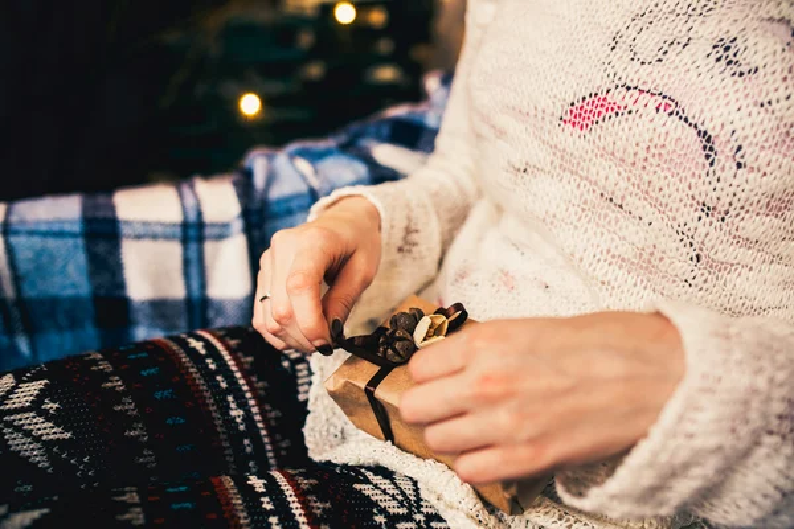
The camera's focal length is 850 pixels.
Estimate depth: the gift box. Report lengths in millimeters. Roughly is fine. Reply in plain English.
In this image, the depth of the gift box is roughly 440 millimetres.
Can you measure the surface at [619, 407] to the gift box at [392, 378], in millimeters? Roughly is fine. Reply in plain English.
The surface at [619, 407] and the gift box at [392, 378] are 122 millimetres apart.
Estimate the distance from the camera to the surface at [719, 217]. Report lengths in millimeters. Roughly is fine. Reply in plain English.
The distance from the camera to the surface at [719, 217] is 424 millimetres.
Give me the depth of the surface at [76, 451]. Report lengths in millimeters. Roughly is fine. Reply in plain English.
The estimated depth of the surface at [76, 451] from the camera is 468 millimetres.
The surface at [619, 407] is how far from the camera, in millimeters? Roughly is fine. Reply in plain English.
The camera is separated from the surface at [619, 407] by 369 millimetres.
Checking: how far is the surface at [463, 158] from my camera right now, in millimeters? Roughly is fine. Reply in plain English.
From the lens, the surface at [463, 158] is about 625 millimetres away.
